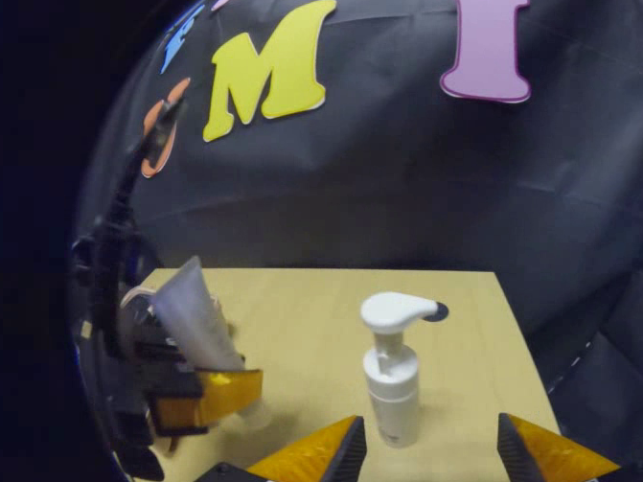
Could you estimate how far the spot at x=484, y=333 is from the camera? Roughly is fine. Around 38 cm
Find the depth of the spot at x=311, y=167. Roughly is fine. Around 57 cm
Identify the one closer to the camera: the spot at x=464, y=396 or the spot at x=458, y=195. The spot at x=464, y=396
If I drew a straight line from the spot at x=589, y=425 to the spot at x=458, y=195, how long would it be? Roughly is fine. Around 88 cm
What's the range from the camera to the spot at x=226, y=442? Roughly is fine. Around 30 cm
